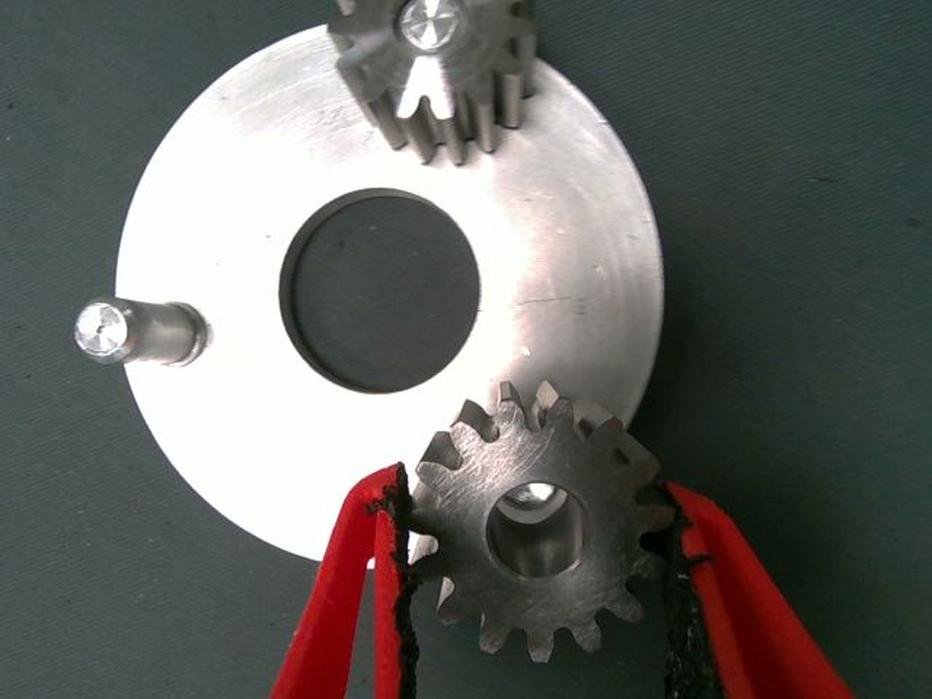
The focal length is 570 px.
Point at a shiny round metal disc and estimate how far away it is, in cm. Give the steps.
Location: (273, 440)
Opposite edges: (129, 377), (625, 152)
Span in pixels = sqrt((625 - 129)**2 + (377 - 152)**2) = 545 px
Physical span ~ 13.2 cm
Distance from the camera = focal length * physical span / span in pixels = 570 * 13.2 / 545 = 13.8 cm
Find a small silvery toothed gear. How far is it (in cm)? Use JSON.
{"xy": [434, 69], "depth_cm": 10.5}
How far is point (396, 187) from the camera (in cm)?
13.5
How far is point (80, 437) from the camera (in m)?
0.146
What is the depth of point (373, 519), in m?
0.083
